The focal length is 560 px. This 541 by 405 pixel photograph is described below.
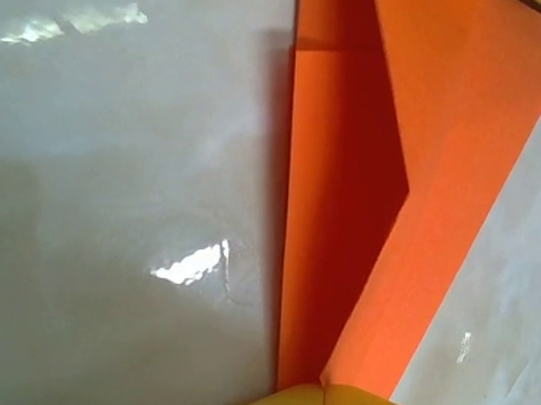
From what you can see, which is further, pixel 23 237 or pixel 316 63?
pixel 316 63

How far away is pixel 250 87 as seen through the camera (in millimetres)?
74

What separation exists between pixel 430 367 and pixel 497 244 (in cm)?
3.5

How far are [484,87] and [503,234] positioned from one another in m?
0.041

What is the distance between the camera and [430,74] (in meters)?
0.095

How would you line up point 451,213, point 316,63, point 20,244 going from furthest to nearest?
point 451,213
point 316,63
point 20,244

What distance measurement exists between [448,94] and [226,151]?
0.049 metres

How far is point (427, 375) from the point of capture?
0.122 metres

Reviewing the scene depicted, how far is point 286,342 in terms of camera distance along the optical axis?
8.7 cm

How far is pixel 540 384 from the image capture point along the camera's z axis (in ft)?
0.572

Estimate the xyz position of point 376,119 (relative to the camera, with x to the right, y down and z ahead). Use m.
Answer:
(0.017, -0.013, 0.088)

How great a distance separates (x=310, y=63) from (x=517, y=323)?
0.111m

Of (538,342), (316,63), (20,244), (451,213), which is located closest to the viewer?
(20,244)

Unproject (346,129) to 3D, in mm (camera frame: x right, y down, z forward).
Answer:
(12, -11, 85)

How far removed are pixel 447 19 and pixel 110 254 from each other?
0.067 metres

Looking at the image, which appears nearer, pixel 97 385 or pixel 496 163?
pixel 97 385

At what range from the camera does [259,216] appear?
0.260 feet

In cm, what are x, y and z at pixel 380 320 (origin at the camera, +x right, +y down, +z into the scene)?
(2.1, 2.2, 10.3)

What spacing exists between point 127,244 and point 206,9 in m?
0.029

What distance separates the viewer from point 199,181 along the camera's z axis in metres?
0.071

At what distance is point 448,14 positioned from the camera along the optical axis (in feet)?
0.308

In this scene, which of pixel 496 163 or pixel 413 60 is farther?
pixel 496 163

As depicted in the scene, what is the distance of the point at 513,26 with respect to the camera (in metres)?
0.114
